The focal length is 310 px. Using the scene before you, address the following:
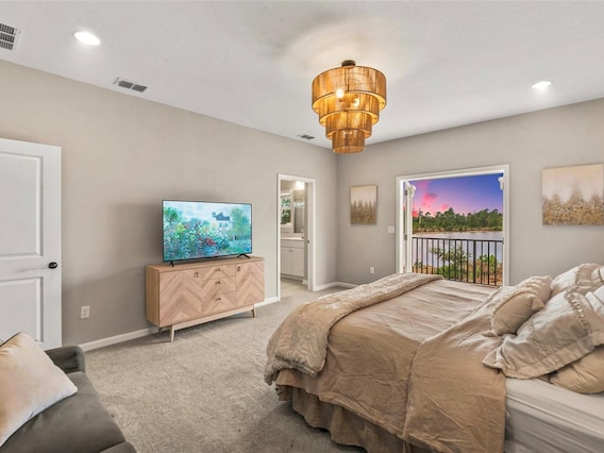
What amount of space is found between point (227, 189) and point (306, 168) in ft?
5.62

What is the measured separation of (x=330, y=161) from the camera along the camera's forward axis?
604cm

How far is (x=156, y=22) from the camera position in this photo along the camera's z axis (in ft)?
7.25

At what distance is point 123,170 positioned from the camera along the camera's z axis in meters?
3.44

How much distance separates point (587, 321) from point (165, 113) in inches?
165

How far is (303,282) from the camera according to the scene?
253 inches

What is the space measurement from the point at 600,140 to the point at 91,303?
592 centimetres

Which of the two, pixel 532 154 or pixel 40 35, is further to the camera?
pixel 532 154

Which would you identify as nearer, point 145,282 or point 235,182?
point 145,282

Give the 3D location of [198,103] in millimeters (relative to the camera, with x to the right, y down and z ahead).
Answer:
(-1252, -1485, 3718)

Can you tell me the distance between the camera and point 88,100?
3.20 meters

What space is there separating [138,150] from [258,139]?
1.78 metres

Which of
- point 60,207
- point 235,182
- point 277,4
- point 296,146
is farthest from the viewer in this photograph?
point 296,146

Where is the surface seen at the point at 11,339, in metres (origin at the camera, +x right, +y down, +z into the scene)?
(-1.36, 0.53, 1.45)

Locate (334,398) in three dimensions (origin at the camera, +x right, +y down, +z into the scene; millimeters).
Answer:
(189, 999, 1784)

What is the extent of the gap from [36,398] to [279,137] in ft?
14.6

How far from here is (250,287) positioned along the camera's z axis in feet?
13.5

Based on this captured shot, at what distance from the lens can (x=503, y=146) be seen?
420 cm

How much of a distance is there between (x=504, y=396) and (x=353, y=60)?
2613 millimetres

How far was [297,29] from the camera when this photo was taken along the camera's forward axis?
2264 millimetres

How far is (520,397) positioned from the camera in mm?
1273

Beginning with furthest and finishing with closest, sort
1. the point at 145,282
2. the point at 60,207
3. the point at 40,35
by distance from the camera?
the point at 145,282 → the point at 60,207 → the point at 40,35

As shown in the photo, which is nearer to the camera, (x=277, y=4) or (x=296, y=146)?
(x=277, y=4)
